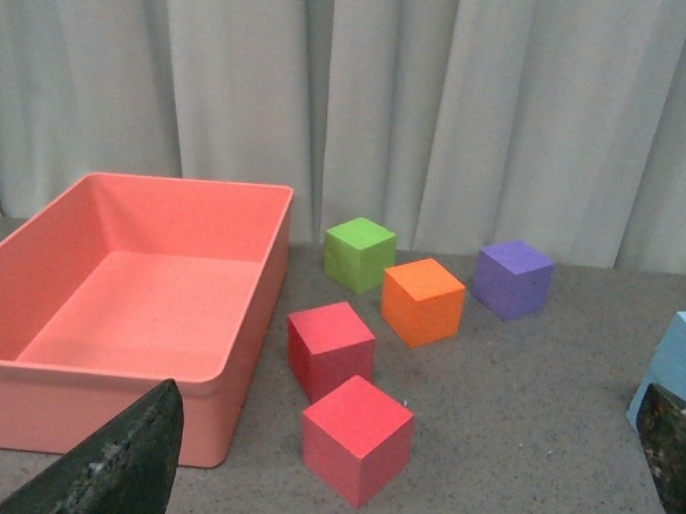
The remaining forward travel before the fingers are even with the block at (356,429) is 8 in.
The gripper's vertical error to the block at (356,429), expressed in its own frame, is 8 in down.
